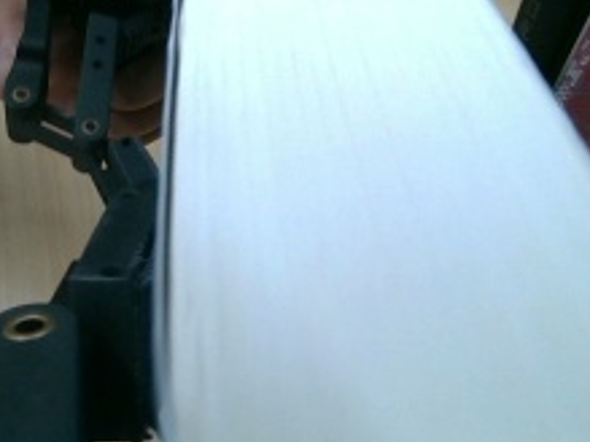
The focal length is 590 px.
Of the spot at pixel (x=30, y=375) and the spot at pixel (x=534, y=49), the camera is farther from the spot at pixel (x=534, y=49).
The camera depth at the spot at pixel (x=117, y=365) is 7.3 cm.
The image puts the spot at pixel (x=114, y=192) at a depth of 16.8 cm.
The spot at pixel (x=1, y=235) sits 33.3 cm from the camera.
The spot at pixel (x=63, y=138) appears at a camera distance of 17.1 cm.
